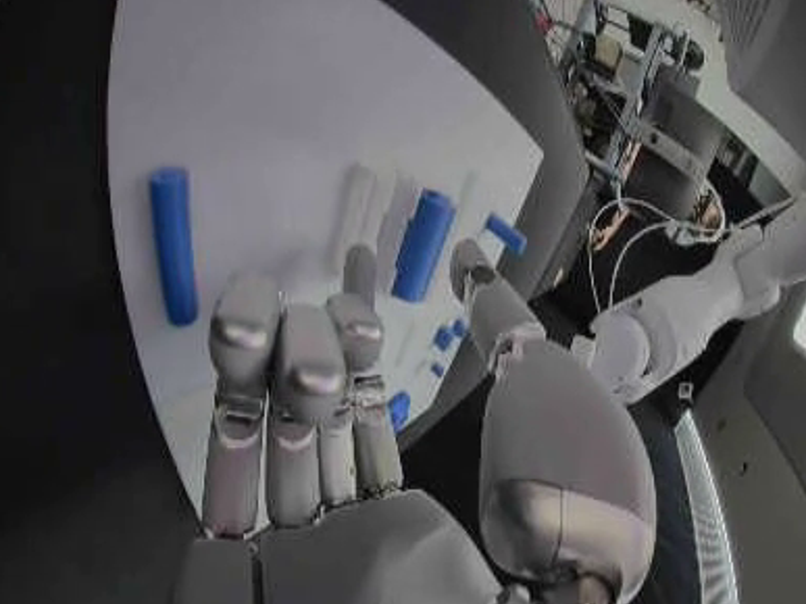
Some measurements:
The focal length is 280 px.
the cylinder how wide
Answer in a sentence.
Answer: The cylinder measures 27 mm across.
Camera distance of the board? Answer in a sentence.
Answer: The z-distance from the camera to the board is 82 mm.
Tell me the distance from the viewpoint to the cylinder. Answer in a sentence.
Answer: The cylinder lies at roughly 176 mm from the camera.
